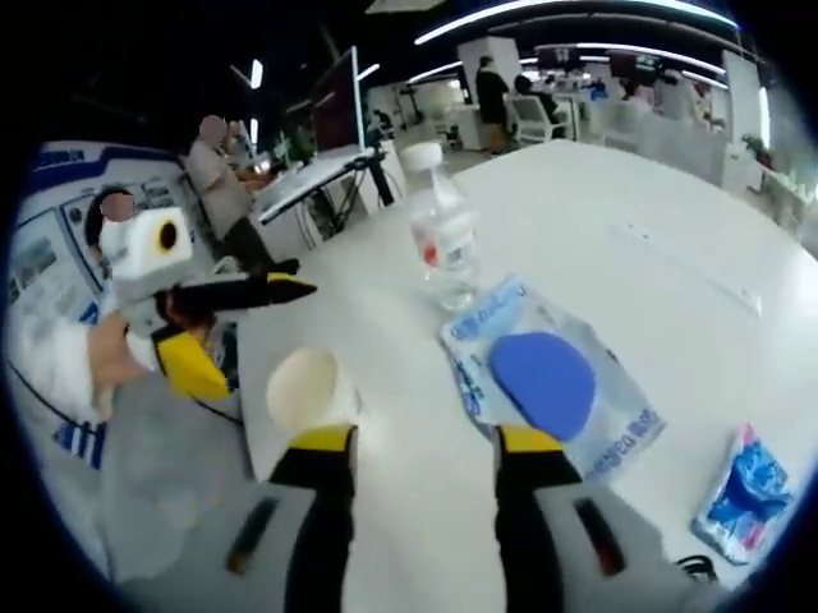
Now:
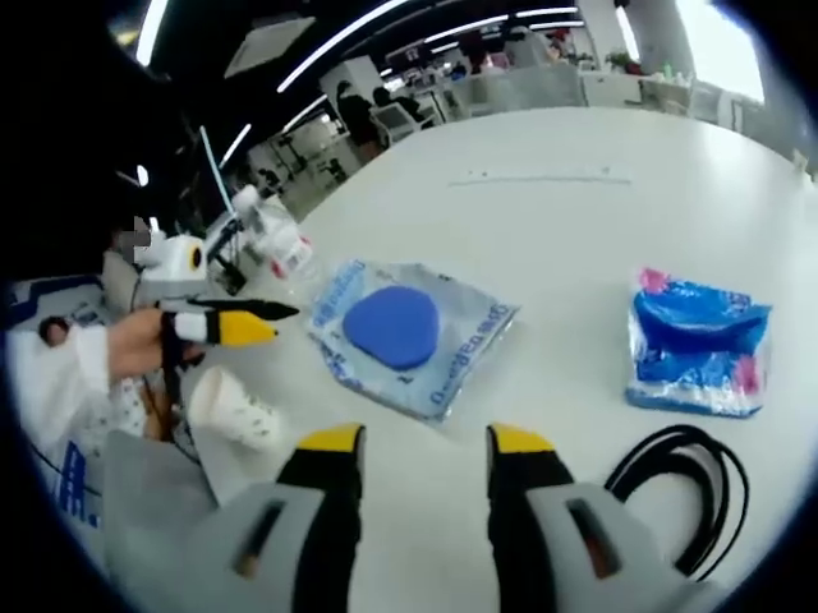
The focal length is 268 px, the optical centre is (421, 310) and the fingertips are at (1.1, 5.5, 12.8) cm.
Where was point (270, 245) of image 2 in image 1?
[437, 228]
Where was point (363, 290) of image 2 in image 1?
[519, 322]
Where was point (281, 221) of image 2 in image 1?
[458, 203]
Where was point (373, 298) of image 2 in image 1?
[532, 338]
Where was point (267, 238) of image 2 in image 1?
[439, 219]
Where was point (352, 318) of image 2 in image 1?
[503, 351]
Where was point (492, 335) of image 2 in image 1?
[642, 442]
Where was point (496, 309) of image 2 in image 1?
[648, 414]
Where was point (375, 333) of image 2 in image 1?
[527, 382]
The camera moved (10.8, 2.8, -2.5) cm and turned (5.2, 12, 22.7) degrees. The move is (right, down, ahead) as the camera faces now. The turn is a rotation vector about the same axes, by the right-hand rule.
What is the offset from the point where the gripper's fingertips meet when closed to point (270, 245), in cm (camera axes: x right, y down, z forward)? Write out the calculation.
In image 1: (437, 228)
Lens distortion: too large to triangulate
Depth by eye: about 25.4 cm
Right of the camera: about -16.5 cm
Down from the camera: about -7.0 cm
From the fingertips = (right, down, depth) - fingertips = (-16.5, -7.0, 25.4) - (1.1, 5.5, 12.8) = (-17.6, -12.5, 12.6) cm
Is that point where the fingertips would close? no
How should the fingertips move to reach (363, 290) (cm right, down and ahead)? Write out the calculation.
In image 1: (519, 322)
Lens distortion: small
Without the rotation = (519, 322) rotated by (-5.2, -12, -22.7) degrees = (462, 318)
Parallax in x = 462 - 363 = 99 px
Pixels from centre = 462 - 421 = 41 px
Depth = (focal length * move right - pixels from centre * move ahead) / parallax = (268 * 10.8 - 41 * (-2.5)) / 99 = (2894.4 - (-102.5)) / 99 = 2996.9 / 99 = 30.3 cm
Right of the camera = (x - centre x) * depth / focal length = (363 - 421) * 30.3 / 268 = -6.6 cm
Down from the camera = (y - centre y) * depth / focal length = (290 - 310) * 30.3 / 268 = -2.3 cm
From the fingertips = (right, down, depth) - fingertips = (-6.6, -2.3, 30.3) - (1.1, 5.5, 12.8) = (-7.7, -7.8, 17.5) cm
Is that point where the fingertips would close? no
